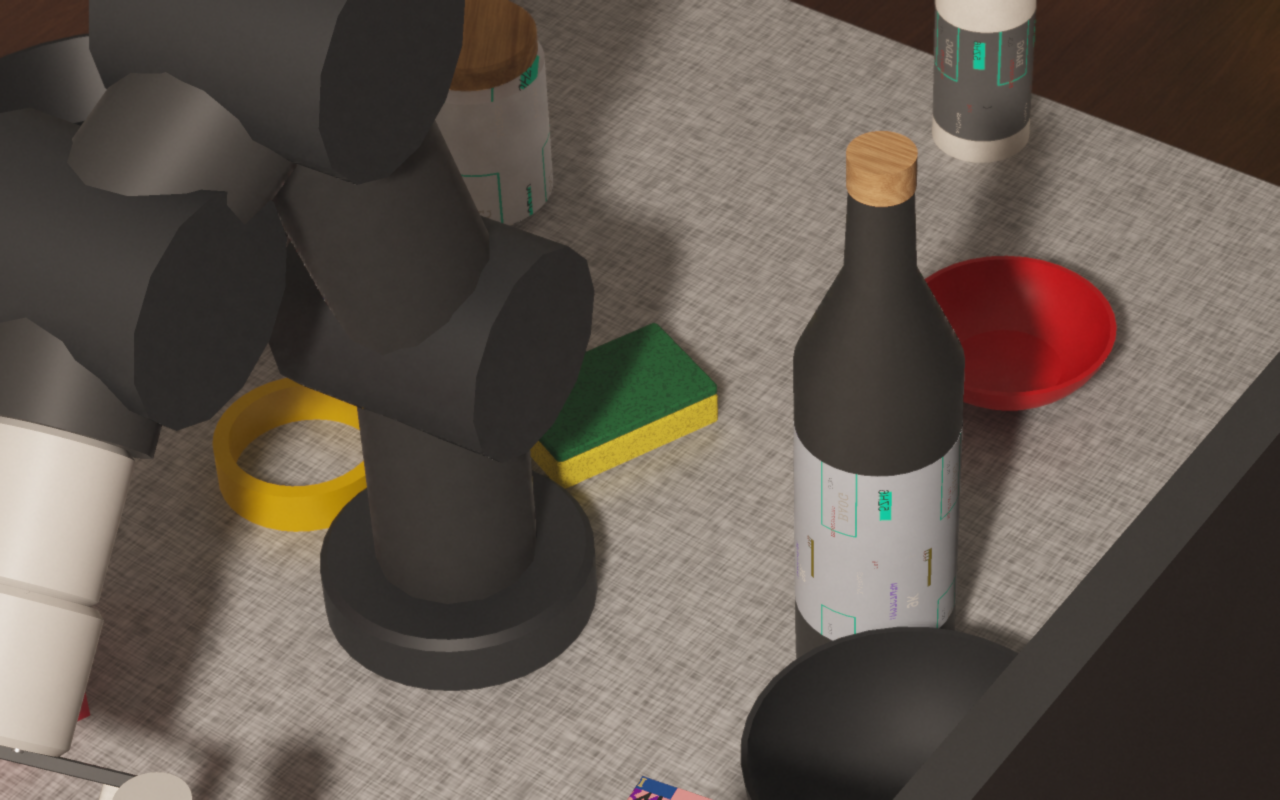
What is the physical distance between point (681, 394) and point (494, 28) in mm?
242

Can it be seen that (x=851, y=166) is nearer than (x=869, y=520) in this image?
Yes

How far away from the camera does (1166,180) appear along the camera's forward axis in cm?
184.7

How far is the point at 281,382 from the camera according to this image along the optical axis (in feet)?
5.613

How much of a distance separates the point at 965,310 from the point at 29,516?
62.4 cm

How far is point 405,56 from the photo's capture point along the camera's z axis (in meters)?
1.294

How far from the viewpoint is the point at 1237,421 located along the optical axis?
3.744 ft

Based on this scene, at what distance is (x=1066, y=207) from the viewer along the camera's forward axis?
183.2 centimetres

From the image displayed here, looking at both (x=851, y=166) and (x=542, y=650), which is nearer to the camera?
(x=851, y=166)

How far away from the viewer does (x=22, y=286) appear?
1292mm

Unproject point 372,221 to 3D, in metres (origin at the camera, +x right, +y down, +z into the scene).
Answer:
(-0.111, -0.074, 1.368)

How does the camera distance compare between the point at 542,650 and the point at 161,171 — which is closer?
the point at 161,171

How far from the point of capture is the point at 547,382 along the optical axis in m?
1.501

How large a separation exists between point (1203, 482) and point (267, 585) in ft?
2.102

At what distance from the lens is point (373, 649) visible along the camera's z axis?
1.570m

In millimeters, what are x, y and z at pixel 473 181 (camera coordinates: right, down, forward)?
(-91, -119, 1805)

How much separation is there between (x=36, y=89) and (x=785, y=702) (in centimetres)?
66.1
